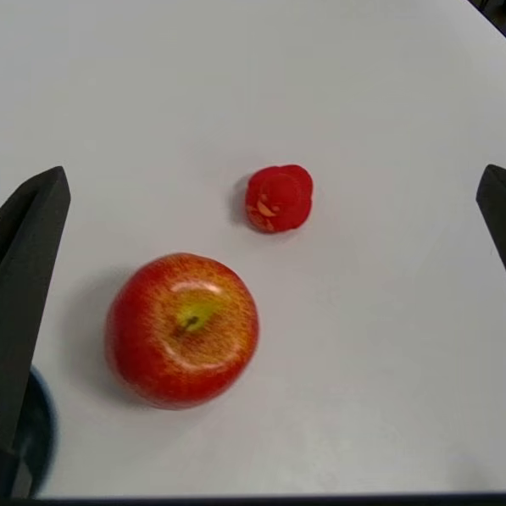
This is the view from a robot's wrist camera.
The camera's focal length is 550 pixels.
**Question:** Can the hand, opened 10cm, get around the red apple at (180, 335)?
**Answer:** yep

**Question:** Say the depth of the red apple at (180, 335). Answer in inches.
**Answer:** 10.7in

